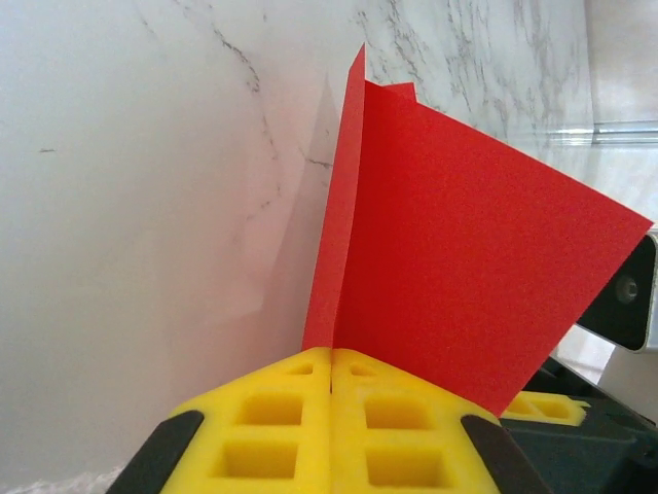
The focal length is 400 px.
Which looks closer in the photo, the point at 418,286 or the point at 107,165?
the point at 107,165

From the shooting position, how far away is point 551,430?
0.107 metres

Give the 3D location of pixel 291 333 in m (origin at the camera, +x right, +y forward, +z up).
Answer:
(-0.012, 0.135, -0.030)

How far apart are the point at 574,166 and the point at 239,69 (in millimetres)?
608

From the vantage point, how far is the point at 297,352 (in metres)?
0.139

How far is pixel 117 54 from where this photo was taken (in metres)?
0.080

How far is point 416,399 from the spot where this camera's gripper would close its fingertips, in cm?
3.0

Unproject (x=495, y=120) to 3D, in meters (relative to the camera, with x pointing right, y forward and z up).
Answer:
(0.113, 0.270, 0.084)

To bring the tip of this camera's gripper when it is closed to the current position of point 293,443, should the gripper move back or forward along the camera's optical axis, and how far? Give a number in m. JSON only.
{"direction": "back", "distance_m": 0.038}

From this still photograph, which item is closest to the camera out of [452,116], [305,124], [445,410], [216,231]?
[445,410]

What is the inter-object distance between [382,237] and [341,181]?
0.020m

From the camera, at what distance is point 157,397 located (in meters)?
0.099

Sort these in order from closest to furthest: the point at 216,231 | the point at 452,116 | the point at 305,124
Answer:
1. the point at 216,231
2. the point at 305,124
3. the point at 452,116

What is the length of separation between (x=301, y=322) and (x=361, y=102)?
0.074 metres

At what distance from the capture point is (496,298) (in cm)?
11.0

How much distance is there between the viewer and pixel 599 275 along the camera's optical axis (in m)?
0.105

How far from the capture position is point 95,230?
8.2 centimetres

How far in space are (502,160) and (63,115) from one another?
102mm

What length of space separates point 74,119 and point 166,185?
0.073 ft

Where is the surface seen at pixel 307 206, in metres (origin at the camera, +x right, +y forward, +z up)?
(-0.006, 0.133, 0.013)

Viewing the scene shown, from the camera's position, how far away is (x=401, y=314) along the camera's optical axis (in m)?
0.115

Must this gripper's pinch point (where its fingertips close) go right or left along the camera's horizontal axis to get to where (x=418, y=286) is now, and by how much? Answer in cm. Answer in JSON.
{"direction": "right", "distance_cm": 2.5}

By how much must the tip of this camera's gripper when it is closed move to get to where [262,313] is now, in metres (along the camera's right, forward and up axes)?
(-0.021, 0.028, 0.009)

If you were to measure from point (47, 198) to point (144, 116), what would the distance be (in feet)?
0.085

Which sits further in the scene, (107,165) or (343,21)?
(343,21)

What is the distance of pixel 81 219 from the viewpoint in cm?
8.0

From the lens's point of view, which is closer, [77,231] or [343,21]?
[77,231]
